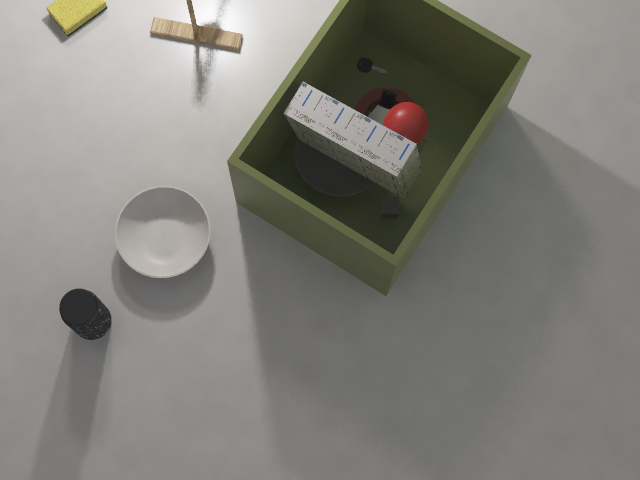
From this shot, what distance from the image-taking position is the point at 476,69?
1873mm

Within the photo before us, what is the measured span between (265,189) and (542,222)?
19.74 inches

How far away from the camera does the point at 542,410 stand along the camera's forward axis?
6.002 feet

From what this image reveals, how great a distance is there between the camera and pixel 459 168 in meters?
1.712

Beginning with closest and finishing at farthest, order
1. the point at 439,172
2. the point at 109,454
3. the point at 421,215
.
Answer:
the point at 421,215, the point at 109,454, the point at 439,172

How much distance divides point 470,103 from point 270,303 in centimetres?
49.3

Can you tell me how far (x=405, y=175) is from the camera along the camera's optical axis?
1.746 meters

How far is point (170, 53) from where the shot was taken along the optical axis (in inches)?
77.91

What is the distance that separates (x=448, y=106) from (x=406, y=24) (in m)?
0.169

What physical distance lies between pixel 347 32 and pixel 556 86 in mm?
385

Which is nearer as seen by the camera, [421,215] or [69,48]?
[421,215]

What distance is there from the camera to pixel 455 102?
6.425ft

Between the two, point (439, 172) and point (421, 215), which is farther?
point (439, 172)

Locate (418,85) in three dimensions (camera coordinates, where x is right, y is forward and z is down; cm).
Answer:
(17.2, 196.6, -26.9)

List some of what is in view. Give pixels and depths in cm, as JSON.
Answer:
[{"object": "sponge", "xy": [75, 13], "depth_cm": 196.8}, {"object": "key", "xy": [368, 66], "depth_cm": 197.0}]

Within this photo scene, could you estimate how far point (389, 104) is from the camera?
189.3 cm

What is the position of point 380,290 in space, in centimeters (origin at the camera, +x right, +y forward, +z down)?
(10.0, 186.0, 8.3)

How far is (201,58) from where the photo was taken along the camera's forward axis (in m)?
1.977
